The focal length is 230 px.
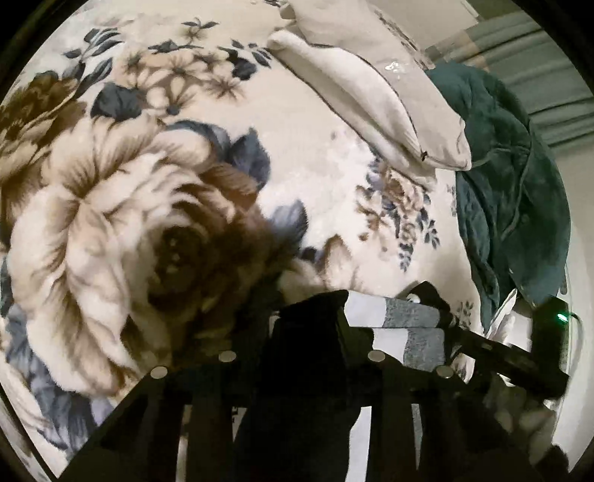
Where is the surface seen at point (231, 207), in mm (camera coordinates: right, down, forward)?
(-43, -22, 147)

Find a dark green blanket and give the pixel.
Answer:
(512,200)

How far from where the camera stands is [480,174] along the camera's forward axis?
41.5cm

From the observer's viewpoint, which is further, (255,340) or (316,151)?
(316,151)

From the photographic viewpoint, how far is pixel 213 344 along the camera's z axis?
12.5 cm

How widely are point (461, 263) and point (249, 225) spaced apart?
0.402 meters

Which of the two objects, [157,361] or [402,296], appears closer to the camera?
[157,361]

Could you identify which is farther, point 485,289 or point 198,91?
point 485,289

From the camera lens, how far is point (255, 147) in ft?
0.538

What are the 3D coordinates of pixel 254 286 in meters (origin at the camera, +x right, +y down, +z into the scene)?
(-0.028, 0.029, 0.148)

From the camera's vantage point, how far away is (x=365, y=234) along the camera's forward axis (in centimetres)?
22.2

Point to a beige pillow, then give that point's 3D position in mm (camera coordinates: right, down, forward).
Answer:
[377,91], at (84, -159, 196)

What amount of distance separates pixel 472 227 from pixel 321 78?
1.346ft

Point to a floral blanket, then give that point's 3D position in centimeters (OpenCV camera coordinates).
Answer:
(147,207), at (-8.6, -2.0, 11.3)

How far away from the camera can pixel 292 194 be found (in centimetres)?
17.9

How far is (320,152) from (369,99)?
8.7 cm

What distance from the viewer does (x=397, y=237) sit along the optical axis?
0.824ft

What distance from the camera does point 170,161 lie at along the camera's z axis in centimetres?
12.5

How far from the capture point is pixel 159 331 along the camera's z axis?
0.106 m

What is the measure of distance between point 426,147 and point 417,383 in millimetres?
255
